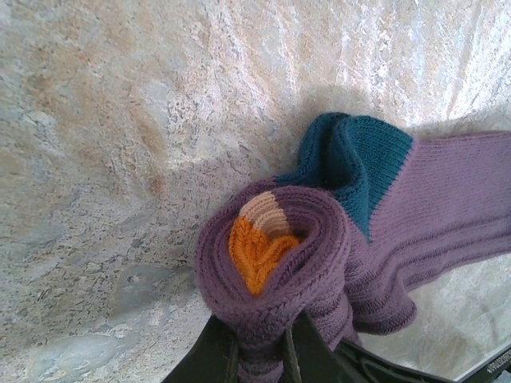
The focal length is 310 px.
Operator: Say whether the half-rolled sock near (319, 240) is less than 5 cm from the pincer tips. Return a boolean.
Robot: True
